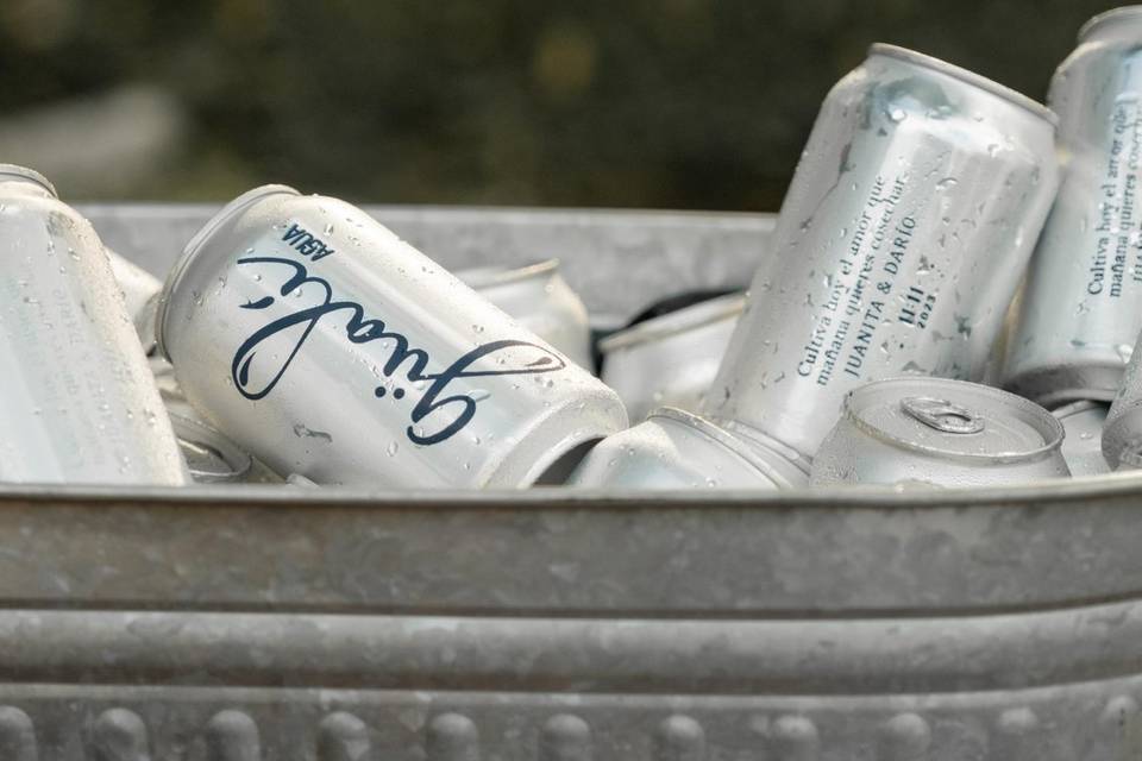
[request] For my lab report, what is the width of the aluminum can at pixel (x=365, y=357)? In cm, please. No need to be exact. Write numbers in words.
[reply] Six centimetres
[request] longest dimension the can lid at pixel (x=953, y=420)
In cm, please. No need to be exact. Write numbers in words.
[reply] Five centimetres
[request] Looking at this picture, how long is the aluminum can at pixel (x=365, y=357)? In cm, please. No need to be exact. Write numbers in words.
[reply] Twelve centimetres
